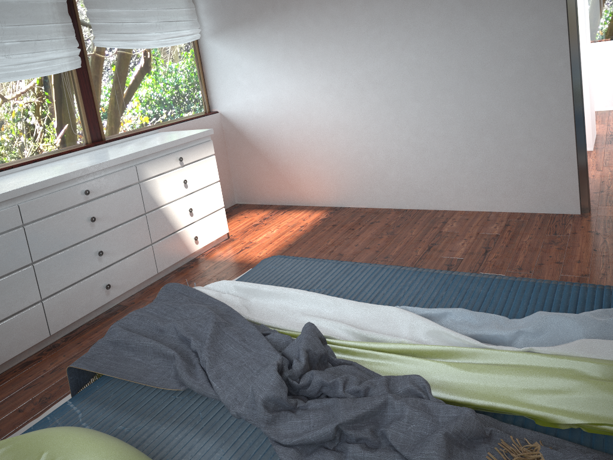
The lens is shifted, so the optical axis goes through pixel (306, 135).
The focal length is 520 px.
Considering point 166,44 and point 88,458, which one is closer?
point 88,458

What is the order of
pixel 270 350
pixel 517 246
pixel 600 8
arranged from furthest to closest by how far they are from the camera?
pixel 600 8 → pixel 517 246 → pixel 270 350

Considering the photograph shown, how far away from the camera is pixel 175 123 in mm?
4488

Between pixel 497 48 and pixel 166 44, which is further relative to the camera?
pixel 166 44

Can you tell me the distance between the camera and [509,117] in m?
3.63

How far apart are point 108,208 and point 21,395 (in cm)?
107

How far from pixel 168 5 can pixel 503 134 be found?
293cm

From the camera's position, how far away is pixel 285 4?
14.3ft

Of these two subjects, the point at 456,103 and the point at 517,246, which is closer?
the point at 517,246

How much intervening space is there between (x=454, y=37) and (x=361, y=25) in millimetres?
724

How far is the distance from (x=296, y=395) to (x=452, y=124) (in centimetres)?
276

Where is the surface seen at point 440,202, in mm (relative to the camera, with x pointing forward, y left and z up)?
(4021, -1034, -520)

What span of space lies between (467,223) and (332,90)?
1.48 metres

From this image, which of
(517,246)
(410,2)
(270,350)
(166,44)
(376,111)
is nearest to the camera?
(270,350)

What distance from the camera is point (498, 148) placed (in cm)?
372

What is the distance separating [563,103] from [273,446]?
2.95m

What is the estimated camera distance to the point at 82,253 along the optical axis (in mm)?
2996

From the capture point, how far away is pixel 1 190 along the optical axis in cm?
270

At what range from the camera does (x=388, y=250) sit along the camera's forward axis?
341 cm

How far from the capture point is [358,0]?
401cm

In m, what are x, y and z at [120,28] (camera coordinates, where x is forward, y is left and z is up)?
(4.04, 1.44, 0.83)

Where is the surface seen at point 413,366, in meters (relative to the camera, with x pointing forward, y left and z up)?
(1.58, -0.32, -0.70)

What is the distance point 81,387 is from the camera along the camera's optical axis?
193cm
